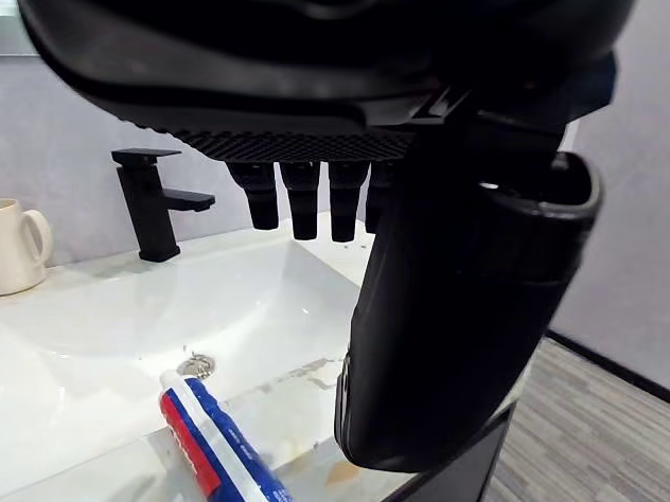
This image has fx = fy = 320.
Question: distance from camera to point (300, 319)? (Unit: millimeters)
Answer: 542

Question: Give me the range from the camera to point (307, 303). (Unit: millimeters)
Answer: 540

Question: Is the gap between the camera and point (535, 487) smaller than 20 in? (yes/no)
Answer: no

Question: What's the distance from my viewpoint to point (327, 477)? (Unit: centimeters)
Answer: 24.7

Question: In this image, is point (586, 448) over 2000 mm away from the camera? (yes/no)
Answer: no

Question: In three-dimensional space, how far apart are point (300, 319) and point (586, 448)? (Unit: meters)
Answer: 1.150

